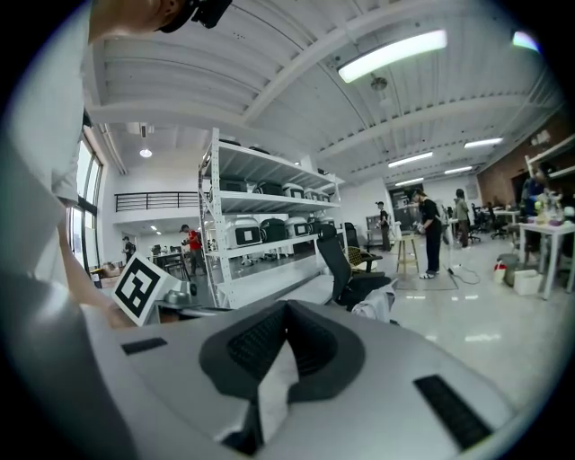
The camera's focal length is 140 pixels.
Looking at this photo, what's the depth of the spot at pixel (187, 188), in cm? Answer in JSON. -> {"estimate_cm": 507.4}
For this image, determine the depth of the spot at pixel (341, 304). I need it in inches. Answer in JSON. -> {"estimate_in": 45.6}
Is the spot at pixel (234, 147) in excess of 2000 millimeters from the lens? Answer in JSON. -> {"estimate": false}
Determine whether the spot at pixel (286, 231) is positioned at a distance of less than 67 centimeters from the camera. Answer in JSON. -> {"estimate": false}
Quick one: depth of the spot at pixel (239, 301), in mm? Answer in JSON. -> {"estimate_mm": 903}
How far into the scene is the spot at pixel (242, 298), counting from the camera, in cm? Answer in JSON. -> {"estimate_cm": 94.4}
